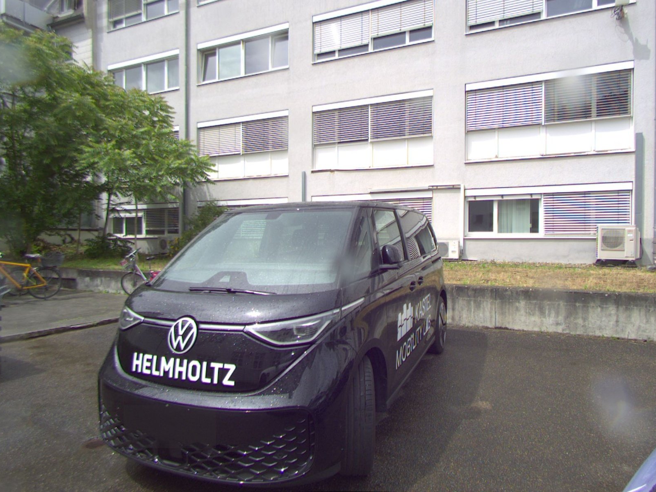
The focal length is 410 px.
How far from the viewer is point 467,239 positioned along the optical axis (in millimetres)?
12064

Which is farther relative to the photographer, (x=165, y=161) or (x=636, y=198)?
(x=165, y=161)

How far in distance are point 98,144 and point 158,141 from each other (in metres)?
1.89

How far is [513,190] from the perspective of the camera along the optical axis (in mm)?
11514

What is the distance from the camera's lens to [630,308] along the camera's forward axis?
5861 mm

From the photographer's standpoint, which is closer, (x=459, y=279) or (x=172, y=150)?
(x=459, y=279)

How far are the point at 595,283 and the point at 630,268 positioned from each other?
3782mm

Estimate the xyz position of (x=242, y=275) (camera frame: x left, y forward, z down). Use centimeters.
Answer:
(60, 294, 20)

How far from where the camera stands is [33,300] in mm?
9600

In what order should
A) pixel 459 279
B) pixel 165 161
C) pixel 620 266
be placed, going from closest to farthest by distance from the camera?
pixel 459 279
pixel 620 266
pixel 165 161

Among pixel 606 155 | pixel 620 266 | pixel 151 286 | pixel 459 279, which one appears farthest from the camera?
pixel 606 155

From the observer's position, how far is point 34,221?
1322 cm

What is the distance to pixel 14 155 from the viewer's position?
1309cm

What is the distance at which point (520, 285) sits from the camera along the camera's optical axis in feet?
21.5

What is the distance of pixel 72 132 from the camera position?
41.5ft

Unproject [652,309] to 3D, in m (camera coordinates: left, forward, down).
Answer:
(-4.77, 5.75, 0.90)

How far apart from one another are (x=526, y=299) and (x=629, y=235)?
18.7 feet

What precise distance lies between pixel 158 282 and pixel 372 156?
11.1 meters

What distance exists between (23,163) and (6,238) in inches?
113

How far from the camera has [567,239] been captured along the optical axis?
10.9 m

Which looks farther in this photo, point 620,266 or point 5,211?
point 5,211

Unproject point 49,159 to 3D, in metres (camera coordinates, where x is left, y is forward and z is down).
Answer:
(8.00, 12.12, -2.41)

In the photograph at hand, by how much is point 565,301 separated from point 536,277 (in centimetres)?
144
